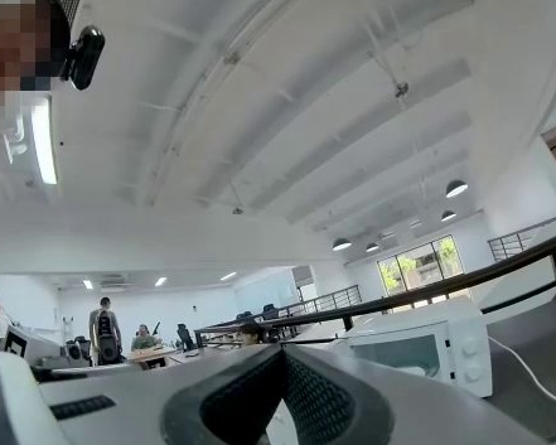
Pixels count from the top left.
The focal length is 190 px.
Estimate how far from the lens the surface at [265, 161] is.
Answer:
12.3ft
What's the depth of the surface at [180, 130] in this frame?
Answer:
7.6ft
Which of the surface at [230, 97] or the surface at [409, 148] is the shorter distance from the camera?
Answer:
the surface at [230, 97]
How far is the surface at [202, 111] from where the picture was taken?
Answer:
7.1ft
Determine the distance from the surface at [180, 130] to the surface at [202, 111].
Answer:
1.3ft
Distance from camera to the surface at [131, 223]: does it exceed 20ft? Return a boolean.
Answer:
false
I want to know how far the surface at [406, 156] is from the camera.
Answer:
12.8ft
